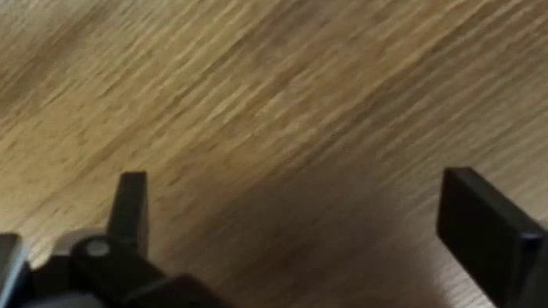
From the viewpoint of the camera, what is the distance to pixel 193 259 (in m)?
0.217

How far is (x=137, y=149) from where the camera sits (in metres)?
0.203

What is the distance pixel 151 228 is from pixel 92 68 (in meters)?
0.064

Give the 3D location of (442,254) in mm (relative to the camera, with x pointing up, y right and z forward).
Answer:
(-36, 60, 216)

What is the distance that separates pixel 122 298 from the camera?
3.85 inches

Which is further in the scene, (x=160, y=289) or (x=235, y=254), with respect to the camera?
(x=235, y=254)

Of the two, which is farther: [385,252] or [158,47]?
[385,252]

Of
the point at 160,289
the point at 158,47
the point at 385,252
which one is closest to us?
the point at 160,289

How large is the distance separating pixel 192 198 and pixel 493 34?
116 mm

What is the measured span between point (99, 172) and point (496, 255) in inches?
5.23

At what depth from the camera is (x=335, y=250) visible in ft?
0.709

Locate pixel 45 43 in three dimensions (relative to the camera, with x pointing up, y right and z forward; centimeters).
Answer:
(3.9, -8.0, 19.1)

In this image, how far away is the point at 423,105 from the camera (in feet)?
0.653

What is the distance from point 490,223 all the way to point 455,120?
57mm

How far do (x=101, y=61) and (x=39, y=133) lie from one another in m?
0.037

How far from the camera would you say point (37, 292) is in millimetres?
109

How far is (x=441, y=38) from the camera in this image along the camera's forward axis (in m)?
0.192

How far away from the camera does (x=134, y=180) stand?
14.9 cm

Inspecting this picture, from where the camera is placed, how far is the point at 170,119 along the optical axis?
20.0 cm

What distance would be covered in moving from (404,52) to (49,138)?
128mm

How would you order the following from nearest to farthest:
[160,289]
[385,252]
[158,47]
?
[160,289], [158,47], [385,252]

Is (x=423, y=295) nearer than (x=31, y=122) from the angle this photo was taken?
No

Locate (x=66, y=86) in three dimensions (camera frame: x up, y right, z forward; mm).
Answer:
(24, -74, 196)
